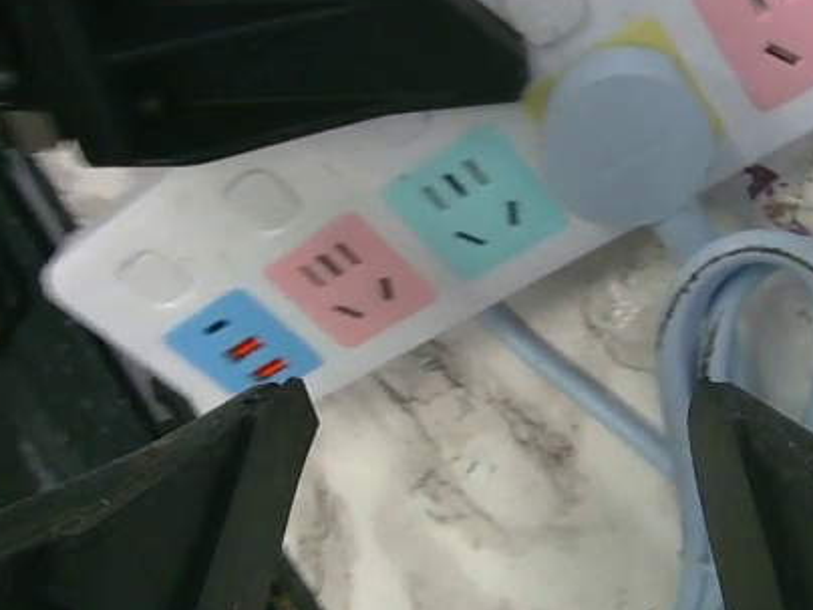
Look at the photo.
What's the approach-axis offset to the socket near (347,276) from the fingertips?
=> 6 centimetres
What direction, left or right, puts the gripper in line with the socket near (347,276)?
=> left
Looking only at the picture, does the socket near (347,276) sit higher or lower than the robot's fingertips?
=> higher
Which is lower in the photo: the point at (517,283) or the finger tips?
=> the finger tips
